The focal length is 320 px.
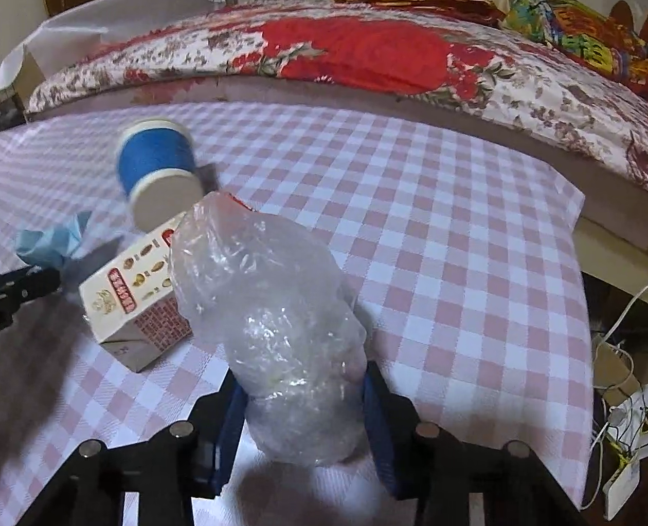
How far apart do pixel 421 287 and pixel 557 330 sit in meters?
0.091

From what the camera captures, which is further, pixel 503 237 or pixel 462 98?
pixel 462 98

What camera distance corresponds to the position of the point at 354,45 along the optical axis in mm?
318

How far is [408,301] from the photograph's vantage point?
0.546ft

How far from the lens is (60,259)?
0.168 meters

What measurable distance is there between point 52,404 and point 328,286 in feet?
0.615

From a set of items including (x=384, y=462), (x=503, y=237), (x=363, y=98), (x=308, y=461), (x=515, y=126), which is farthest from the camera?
(x=363, y=98)

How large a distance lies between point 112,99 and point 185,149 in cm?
44.8

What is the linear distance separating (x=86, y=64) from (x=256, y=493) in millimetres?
895

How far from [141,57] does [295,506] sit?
0.627 meters

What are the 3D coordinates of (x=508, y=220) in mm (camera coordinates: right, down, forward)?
(138, -34, 207)

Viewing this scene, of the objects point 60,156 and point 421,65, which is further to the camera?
point 60,156

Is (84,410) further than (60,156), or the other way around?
(60,156)

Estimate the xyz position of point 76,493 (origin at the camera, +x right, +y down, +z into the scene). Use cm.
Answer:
(-5.4, 5.0, 3.9)

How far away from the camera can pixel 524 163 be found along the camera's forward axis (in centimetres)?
26.1

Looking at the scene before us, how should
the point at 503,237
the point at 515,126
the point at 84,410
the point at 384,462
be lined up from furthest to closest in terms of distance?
the point at 515,126 → the point at 503,237 → the point at 84,410 → the point at 384,462

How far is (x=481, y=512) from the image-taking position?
3.57 inches

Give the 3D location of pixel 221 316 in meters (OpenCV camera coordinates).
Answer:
(-0.031, 0.016, 0.091)

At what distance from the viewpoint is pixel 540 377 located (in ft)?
0.428

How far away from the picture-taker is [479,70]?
0.277 meters

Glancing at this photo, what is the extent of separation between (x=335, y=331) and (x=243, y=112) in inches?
13.14

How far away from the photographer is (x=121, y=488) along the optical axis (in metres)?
0.051

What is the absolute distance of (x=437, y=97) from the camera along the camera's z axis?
0.299m
